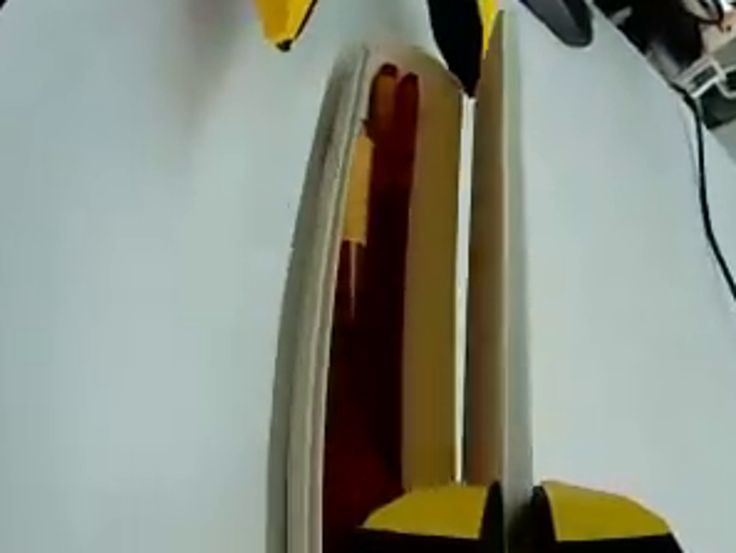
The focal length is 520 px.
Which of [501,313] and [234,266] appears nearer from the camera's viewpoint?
[501,313]

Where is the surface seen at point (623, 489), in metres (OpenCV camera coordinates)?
(0.133, 0.122, 0.248)

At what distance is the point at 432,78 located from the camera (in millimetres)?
237

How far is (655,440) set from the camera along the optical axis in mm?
283

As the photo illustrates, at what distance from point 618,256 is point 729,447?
0.717 ft

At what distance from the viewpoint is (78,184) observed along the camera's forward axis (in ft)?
0.46

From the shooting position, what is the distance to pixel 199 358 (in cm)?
15.1

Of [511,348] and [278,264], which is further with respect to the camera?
[278,264]

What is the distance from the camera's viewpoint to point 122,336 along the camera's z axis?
5.49 inches

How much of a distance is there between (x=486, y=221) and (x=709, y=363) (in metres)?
0.35

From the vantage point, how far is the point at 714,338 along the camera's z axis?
0.39 meters

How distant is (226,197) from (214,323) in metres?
0.04

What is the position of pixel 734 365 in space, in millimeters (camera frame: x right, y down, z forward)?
(348, 94, 412)

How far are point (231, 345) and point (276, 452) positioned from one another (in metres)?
0.04

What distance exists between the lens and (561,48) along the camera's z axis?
36.0cm

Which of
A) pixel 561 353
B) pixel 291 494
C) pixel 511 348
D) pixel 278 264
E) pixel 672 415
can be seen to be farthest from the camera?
pixel 672 415

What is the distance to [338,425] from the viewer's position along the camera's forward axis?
0.16 m

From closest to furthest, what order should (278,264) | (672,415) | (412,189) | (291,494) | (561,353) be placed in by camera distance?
(291,494) < (278,264) < (412,189) < (561,353) < (672,415)

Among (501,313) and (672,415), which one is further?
(672,415)

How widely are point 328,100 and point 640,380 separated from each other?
24.7cm

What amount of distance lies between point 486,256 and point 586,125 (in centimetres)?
25.7

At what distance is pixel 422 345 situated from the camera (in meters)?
0.19

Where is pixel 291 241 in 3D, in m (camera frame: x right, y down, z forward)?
(-0.027, -0.012, 0.181)
